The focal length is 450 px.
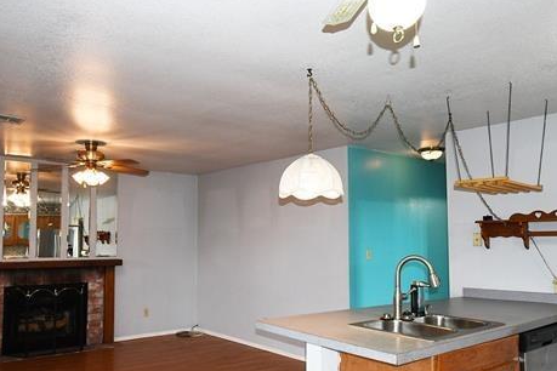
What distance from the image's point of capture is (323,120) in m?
3.89

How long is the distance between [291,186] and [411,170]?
11.5 feet

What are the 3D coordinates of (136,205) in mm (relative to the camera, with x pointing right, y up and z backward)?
(-2051, -290, -6308)

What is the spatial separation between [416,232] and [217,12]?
4.21m

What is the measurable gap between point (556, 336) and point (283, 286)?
3058 millimetres

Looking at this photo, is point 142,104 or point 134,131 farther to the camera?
point 134,131

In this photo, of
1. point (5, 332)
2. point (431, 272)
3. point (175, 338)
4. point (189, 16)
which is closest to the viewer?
point (189, 16)

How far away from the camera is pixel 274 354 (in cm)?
528

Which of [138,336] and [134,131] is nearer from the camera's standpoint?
[134,131]

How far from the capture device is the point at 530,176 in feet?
12.4

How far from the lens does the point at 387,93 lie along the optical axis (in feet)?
10.5

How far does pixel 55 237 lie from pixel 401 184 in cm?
442

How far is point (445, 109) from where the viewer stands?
3599mm

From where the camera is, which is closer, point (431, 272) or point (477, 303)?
point (431, 272)

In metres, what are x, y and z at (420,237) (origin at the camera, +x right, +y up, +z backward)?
(1.72, -0.64, -5.54)

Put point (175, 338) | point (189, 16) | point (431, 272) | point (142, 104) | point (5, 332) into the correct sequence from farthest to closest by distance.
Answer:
point (175, 338) > point (5, 332) > point (142, 104) > point (431, 272) > point (189, 16)

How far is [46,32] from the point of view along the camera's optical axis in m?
2.14

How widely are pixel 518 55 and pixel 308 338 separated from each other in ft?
6.29

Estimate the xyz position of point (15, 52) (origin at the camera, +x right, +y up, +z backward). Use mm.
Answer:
(-1416, 712, -2359)

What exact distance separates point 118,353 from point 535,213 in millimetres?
4667

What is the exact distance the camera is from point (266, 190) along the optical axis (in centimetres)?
580

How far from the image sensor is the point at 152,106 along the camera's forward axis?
335 centimetres

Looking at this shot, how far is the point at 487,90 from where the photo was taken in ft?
10.4
